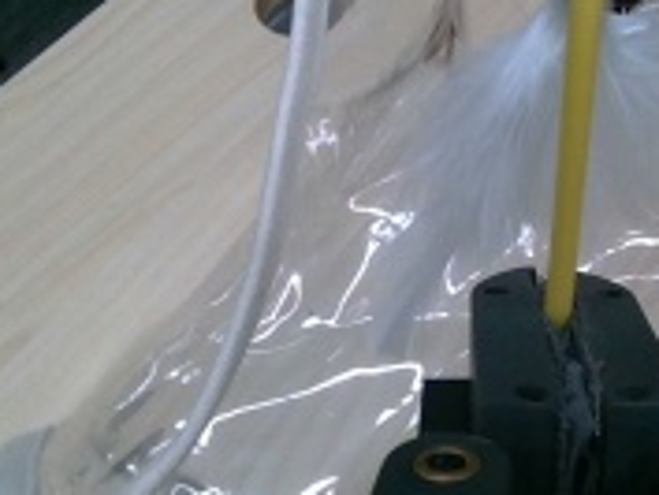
Could you estimate how far the spot at pixel (545, 414) is from the camera, in inches? No need to be exact. Tell me briefly.
Roughly 3 inches from the viewpoint.
Please tell me the depth of the spot at pixel (582, 347) as seen from the camera. Give it in inches. No need to be exact. Tell me briefly.
4 inches, roughly.
Any idea how far the spot at pixel (545, 414) is from the spot at pixel (418, 124), in inches? No need to be exact. Tell me briefly.
Looks like 12 inches.
I want to know how far the spot at pixel (418, 124) is from the camera. Give it in inches. No need to be exact. Tell me briefly.
About 15 inches.
